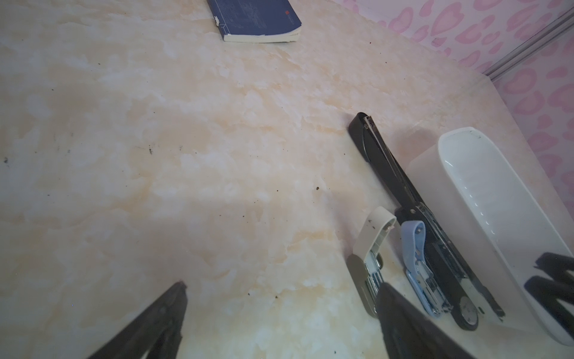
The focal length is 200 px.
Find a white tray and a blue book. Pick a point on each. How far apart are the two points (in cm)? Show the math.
White tray: pixel (499, 228), depth ≈ 32.4 cm
Blue book: pixel (248, 20), depth ≈ 30.4 cm
Difference in the image plane ≈ 50.2 cm
Depth difference = 32.4 - 30.4 = 2.0 cm
Distance = sqrt(difference in the image plane^2 + depth difference^2) = sqrt(50.2^2 + 2.0^2) = 50.2 cm
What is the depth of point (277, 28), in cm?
31.6
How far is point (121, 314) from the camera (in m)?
0.144
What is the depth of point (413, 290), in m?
0.240
